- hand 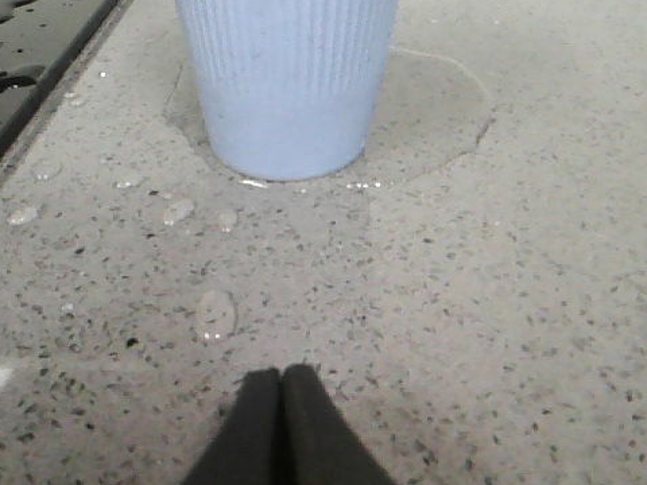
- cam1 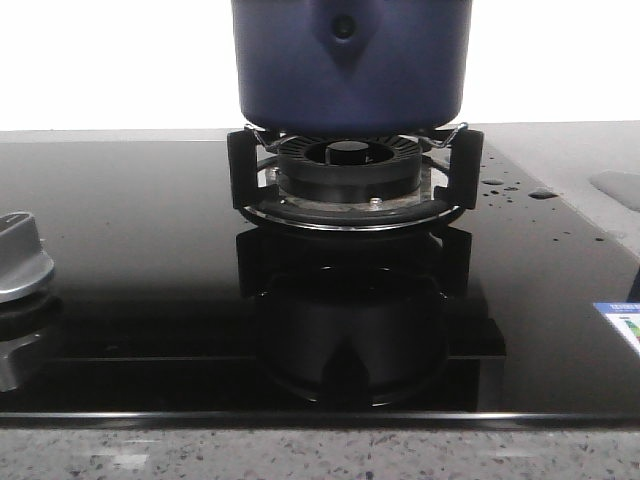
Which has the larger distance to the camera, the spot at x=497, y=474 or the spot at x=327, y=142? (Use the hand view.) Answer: The spot at x=327, y=142, I'd say.
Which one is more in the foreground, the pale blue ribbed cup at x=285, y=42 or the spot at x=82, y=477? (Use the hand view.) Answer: That would be the spot at x=82, y=477.
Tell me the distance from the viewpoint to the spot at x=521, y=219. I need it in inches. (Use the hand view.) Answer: Maybe 8.1 inches.
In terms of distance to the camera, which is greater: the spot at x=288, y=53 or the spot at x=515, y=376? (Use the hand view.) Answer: That's the spot at x=288, y=53.
